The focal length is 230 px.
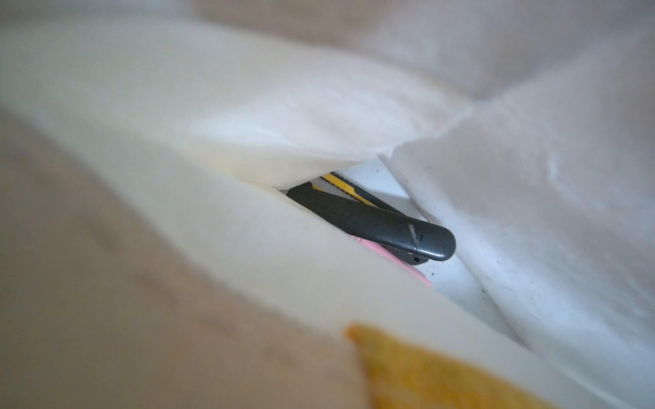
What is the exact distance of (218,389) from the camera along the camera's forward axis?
0.056 m

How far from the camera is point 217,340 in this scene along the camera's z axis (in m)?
0.064

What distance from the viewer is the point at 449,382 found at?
0.083 meters
